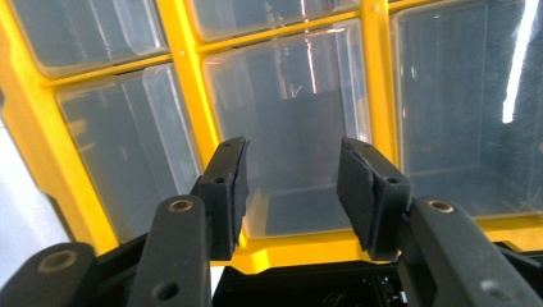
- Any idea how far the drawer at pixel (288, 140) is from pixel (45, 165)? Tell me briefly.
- 14.6 centimetres or so.
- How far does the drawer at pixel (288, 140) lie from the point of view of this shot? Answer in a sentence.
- It's 15.5 centimetres away.
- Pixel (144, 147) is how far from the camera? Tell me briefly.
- About 16.8 centimetres from the camera.
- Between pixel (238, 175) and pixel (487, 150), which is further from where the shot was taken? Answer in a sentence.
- My answer is pixel (487, 150).
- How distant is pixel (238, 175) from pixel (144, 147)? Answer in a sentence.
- I'd say 10.3 centimetres.
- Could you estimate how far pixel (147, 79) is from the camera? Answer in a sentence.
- It's roughly 14.0 centimetres from the lens.
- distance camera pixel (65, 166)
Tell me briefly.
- 16.8 centimetres, roughly.
